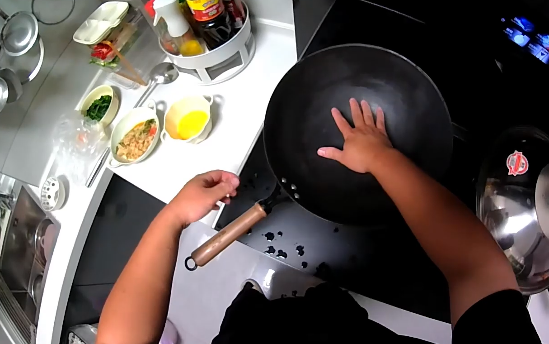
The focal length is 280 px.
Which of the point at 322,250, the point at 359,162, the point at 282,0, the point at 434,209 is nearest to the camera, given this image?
the point at 434,209

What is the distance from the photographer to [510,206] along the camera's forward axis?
38.5cm

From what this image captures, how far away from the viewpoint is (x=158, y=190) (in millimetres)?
702

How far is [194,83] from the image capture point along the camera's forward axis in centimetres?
76.4

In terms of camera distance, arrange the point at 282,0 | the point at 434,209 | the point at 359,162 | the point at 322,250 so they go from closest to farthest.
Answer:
the point at 434,209 < the point at 359,162 < the point at 322,250 < the point at 282,0

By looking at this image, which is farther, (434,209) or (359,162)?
(359,162)

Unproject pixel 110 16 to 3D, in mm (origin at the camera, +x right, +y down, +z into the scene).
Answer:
(-460, -426, 583)

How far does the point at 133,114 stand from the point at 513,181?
95.4 centimetres

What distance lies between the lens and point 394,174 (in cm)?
39.0

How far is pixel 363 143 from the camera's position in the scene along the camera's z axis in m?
0.45

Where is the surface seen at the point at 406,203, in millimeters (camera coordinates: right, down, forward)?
(187, 44, 360)

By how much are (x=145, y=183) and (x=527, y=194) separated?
2.964 ft

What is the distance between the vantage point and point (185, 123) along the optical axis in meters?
0.71

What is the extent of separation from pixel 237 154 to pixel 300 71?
0.862ft

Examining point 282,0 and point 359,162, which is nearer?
point 359,162

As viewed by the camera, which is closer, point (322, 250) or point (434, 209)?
point (434, 209)

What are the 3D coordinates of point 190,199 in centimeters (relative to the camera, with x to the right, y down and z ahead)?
(-12.4, 4.0, 39.6)

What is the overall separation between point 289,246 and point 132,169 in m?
0.48

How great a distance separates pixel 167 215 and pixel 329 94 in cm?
40.9

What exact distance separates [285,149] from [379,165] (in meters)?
0.18

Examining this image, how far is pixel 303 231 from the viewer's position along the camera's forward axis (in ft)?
2.04

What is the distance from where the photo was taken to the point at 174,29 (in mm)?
560

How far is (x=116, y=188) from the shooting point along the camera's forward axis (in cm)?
130.0
